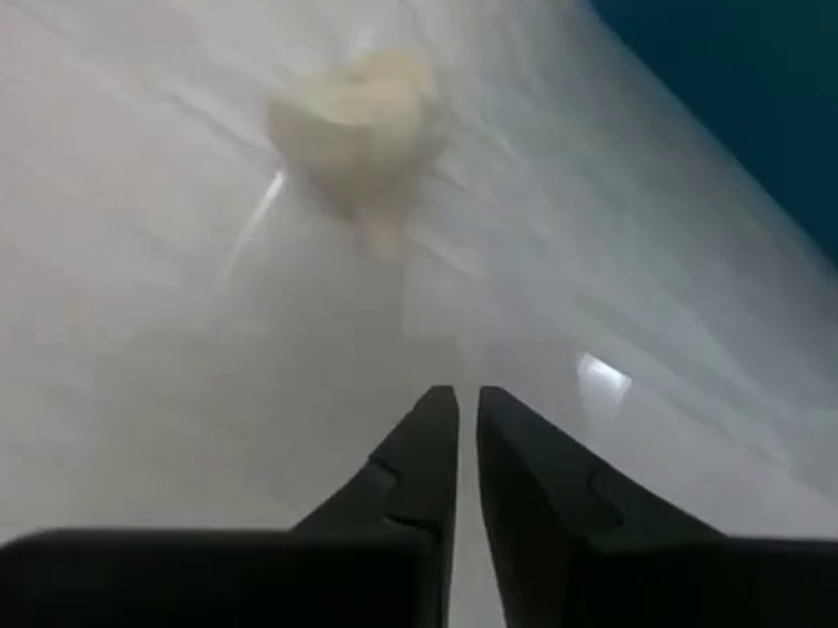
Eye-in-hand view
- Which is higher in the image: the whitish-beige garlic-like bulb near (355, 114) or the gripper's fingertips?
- The whitish-beige garlic-like bulb near (355, 114).
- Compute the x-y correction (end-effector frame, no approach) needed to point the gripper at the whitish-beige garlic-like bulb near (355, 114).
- 2.3 cm to the left, 5.0 cm up.
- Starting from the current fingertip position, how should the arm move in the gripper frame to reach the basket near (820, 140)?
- 6.5 cm to the right, 4.6 cm up, 1.6 cm forward.
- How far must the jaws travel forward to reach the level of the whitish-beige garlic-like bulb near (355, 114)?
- 3.6 cm.
